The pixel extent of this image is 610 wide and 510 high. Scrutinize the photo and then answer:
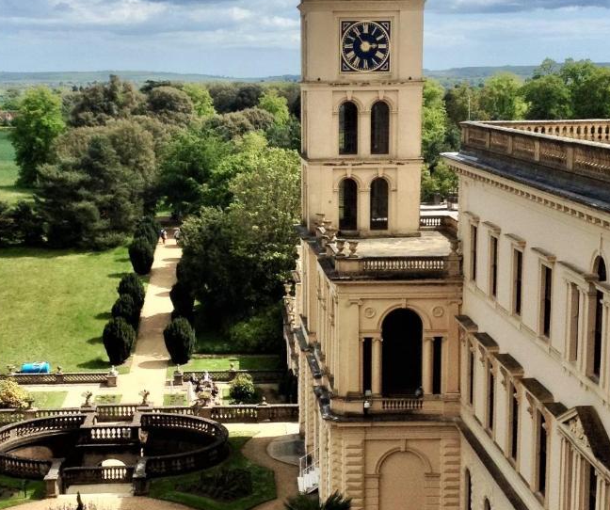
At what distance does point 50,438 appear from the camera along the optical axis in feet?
158

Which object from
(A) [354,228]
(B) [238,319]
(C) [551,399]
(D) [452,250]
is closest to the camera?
(C) [551,399]

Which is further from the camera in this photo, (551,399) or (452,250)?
(452,250)

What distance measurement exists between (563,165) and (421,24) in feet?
53.5

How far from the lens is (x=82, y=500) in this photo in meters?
41.3

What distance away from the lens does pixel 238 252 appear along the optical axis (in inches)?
2723

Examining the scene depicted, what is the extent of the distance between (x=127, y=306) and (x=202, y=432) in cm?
2018

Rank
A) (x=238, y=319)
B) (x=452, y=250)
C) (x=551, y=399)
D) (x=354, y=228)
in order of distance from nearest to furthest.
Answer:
(x=551, y=399), (x=452, y=250), (x=354, y=228), (x=238, y=319)

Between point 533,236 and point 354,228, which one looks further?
point 354,228

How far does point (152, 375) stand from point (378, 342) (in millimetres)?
27517

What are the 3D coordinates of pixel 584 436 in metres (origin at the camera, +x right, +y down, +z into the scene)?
(5.89, 3.82, 22.84)

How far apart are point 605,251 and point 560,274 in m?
2.71

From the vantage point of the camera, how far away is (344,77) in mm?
40353

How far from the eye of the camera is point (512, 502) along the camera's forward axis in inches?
1107

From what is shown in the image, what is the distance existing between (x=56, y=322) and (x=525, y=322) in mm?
49611

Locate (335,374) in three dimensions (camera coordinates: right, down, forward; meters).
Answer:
(1.00, 3.95, 35.23)

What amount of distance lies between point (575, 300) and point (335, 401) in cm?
1275

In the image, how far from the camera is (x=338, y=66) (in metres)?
40.3

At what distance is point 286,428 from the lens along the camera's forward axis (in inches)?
1956

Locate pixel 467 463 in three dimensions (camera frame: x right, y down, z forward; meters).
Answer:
(5.12, 6.57, 34.00)

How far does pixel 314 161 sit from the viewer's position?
1606 inches

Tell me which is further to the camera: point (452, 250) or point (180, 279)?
point (180, 279)

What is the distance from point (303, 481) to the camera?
41291 mm
